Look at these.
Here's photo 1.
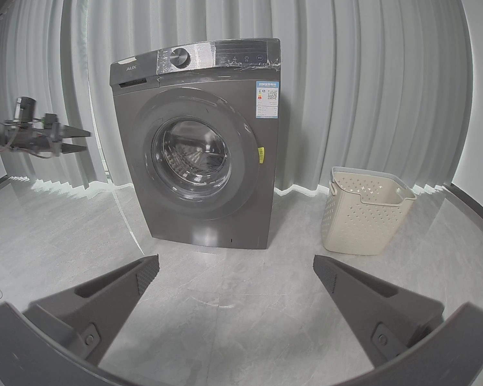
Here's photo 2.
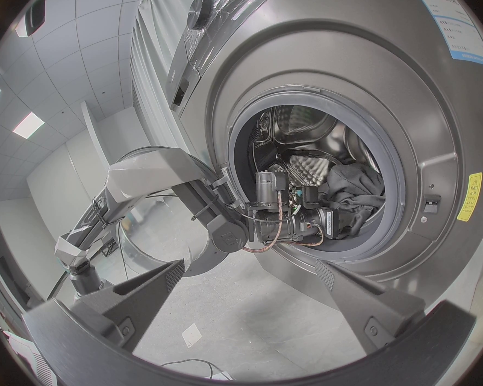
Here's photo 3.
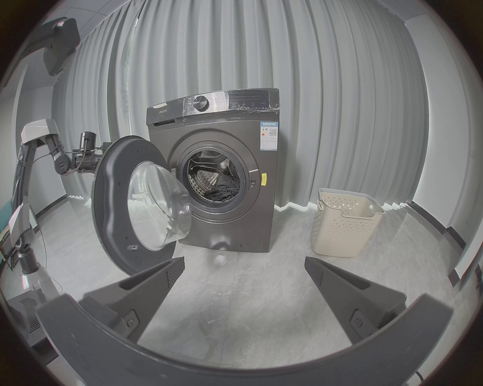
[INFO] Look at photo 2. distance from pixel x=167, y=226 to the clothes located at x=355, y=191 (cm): 49.0
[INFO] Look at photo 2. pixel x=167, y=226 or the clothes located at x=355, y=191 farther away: pixel x=167, y=226
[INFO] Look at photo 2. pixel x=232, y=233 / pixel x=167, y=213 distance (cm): 24.0
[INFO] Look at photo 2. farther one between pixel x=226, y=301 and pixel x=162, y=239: pixel x=226, y=301
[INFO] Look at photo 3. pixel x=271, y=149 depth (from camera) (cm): 48.6
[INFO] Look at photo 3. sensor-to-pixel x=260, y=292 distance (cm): 53.3
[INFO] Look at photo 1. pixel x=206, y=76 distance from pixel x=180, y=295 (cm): 78.5
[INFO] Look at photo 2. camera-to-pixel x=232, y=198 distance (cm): 38.3
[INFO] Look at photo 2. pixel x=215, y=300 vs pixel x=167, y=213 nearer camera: pixel x=167, y=213
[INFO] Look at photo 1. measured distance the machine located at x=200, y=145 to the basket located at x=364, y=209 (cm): 71.0
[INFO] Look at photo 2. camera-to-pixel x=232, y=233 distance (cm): 23.1
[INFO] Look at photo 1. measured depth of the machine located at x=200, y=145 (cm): 61.7
